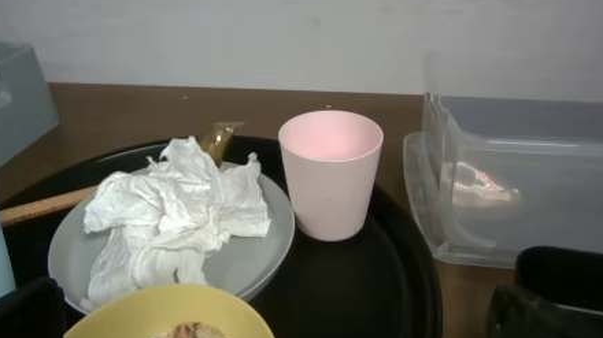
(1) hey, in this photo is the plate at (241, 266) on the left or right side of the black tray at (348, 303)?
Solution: left
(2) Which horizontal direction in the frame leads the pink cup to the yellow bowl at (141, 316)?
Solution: left
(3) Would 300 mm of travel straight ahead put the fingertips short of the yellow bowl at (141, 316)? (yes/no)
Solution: no
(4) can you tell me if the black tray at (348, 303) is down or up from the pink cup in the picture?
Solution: down
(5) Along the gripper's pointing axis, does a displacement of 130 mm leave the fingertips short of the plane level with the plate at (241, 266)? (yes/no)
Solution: yes
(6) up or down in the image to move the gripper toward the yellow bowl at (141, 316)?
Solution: down
